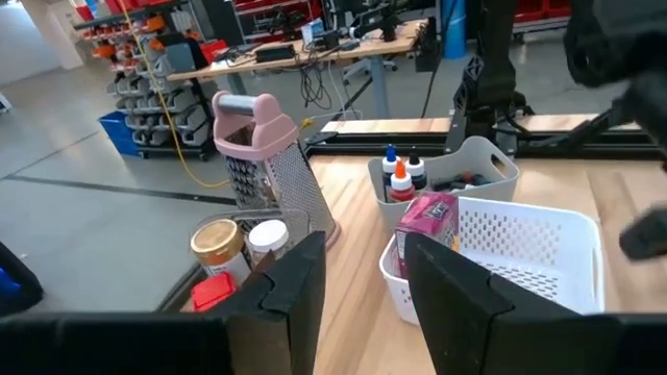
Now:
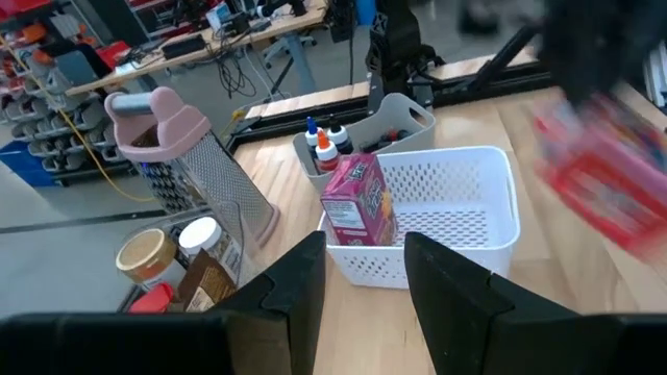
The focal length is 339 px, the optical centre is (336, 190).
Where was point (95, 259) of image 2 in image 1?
[154, 229]
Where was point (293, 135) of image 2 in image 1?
[367, 158]
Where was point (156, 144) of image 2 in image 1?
[249, 144]
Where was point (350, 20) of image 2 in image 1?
[437, 53]
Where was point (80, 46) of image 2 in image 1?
[188, 39]
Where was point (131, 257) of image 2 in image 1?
[205, 241]
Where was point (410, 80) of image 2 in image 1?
[495, 126]
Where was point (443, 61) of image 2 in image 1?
[533, 112]
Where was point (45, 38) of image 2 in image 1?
[162, 28]
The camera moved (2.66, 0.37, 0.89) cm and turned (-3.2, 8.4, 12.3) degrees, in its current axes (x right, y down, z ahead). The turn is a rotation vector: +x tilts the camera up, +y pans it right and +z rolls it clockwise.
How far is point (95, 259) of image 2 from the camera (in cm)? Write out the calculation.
In image 1: (154, 229)
Lens distortion: small
With the camera's turn undone = (154, 229) rotated by (3.2, -8.4, -12.3) degrees = (98, 259)
Parallax in x = 98 - 95 = 3 px, too small to triangulate
Estimated depth ~ 207.5 cm
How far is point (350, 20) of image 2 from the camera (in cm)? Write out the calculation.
In image 1: (437, 53)
Lens distortion: small
With the camera's turn undone = (437, 53) rotated by (3.2, -8.4, -12.3) degrees = (354, 21)
Parallax in x = 354 - 350 = 4 px, too small to triangulate
Estimated depth ~ 204.4 cm
